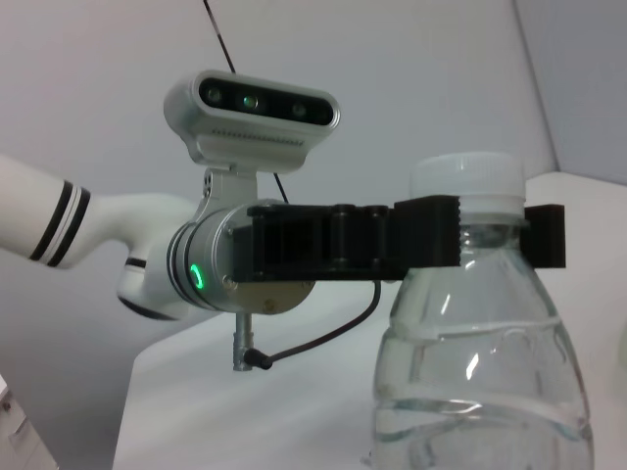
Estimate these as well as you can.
<question>How far off is the spot at (x=324, y=156) from whoever took this picture? In cm, please.</question>
<answer>77</answer>
<question>I'd like the distance from the camera to the spot at (x=299, y=361). In cm, please.</question>
<answer>57</answer>
<question>distance from camera to the spot at (x=491, y=204)? In cm, please.</question>
<answer>17</answer>
<question>Estimate the distance from the camera to the spot at (x=608, y=405). In cm, please.</question>
<answer>37</answer>
<question>Tell me the distance from the viewpoint to the spot at (x=522, y=43). In cm, please.</question>
<answer>75</answer>
<question>how far away is the spot at (x=158, y=181) from the camera in this shot
In cm, please.</question>
<answer>74</answer>
<question>The spot at (x=14, y=347) is how far from the camera? In cm, please.</question>
<answer>73</answer>
